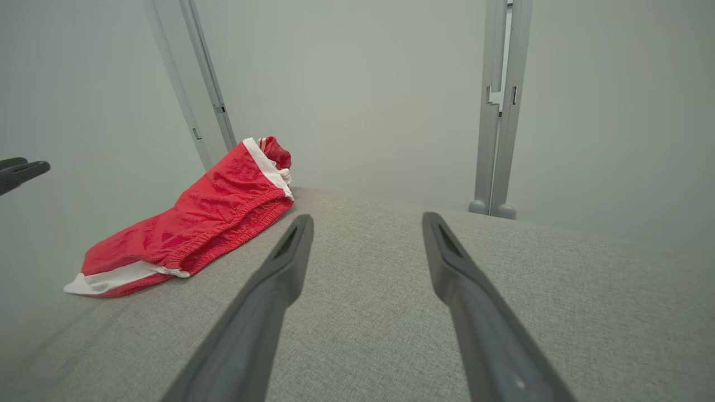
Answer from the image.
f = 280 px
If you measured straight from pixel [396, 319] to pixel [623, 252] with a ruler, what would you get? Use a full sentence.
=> Measured in 3D, the distance from pixel [396, 319] to pixel [623, 252] is 0.261 metres.
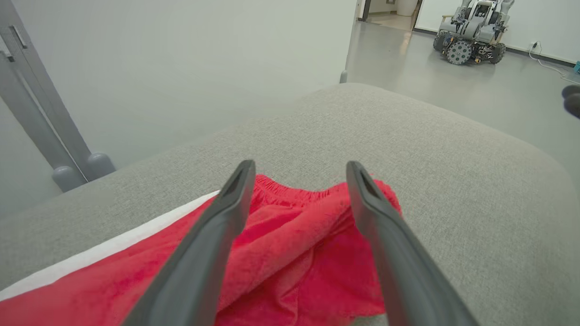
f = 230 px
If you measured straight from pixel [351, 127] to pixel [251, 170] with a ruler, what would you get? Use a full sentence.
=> Measured in 3D, the distance from pixel [351, 127] to pixel [251, 170] is 0.313 metres.
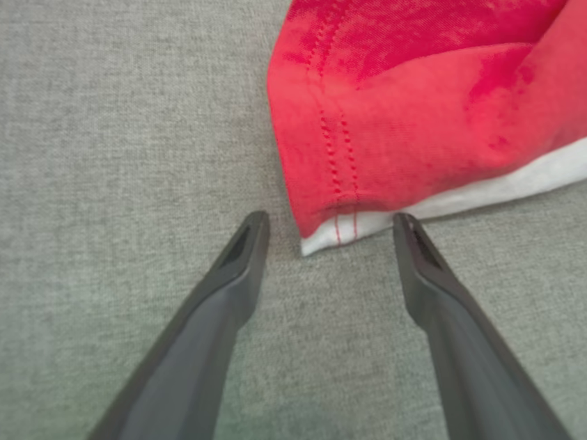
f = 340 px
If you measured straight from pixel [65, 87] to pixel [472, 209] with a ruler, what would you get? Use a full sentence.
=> Measured in 3D, the distance from pixel [65, 87] to pixel [472, 209] is 0.144 metres.
